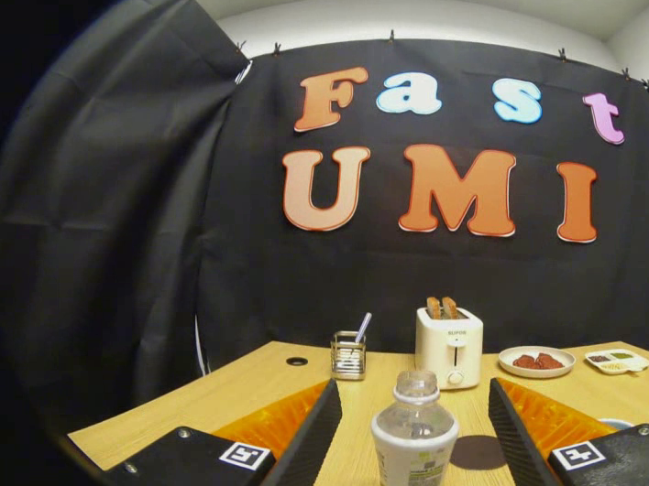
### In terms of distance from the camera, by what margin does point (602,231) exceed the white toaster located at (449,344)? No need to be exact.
Roughly 6 inches

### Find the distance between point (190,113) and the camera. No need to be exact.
Roughly 36 inches

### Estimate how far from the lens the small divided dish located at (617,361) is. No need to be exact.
Roughly 15 inches

